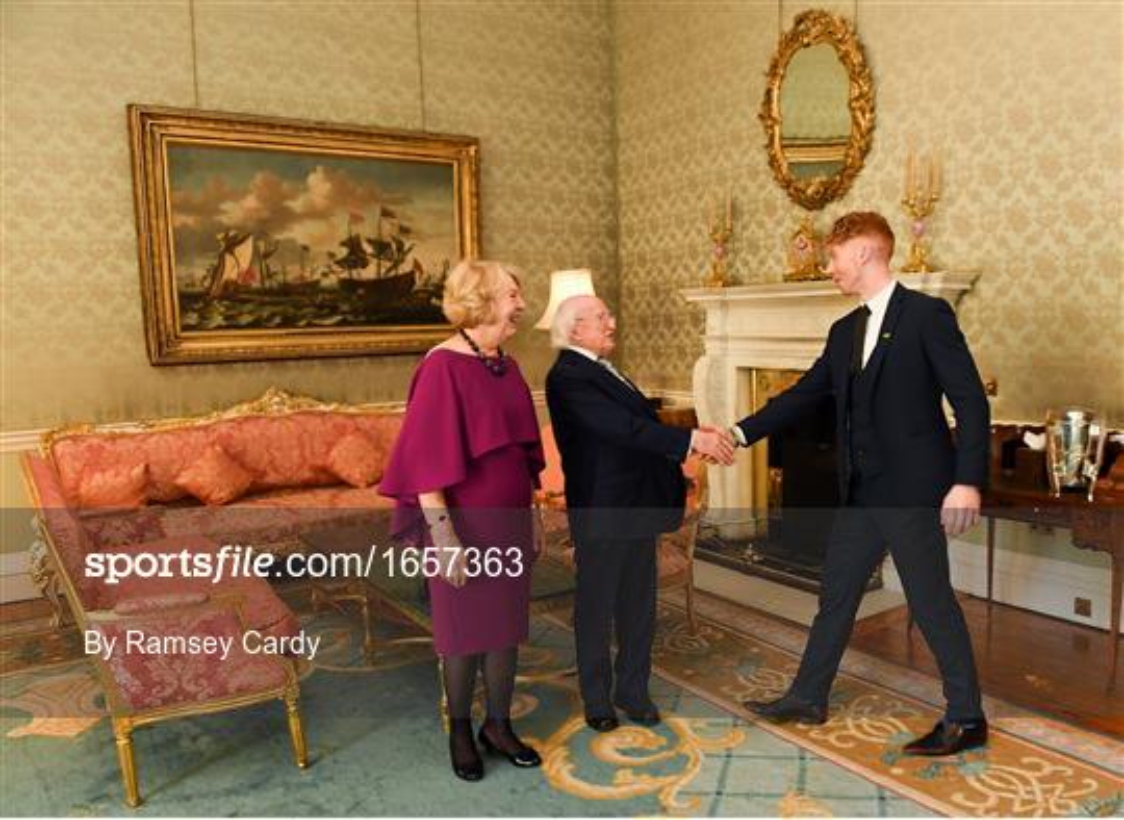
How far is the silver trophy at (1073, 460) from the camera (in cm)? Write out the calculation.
Endpoints: (1076, 407), (1076, 495)
Actual size ≈ 36.3 cm
Apparent size = 495 - 407 = 88 px
Focal length ≈ 970 px
Depth = focal length · actual size / apparent size = 970 · 36.3 / 88 = 400.1 cm
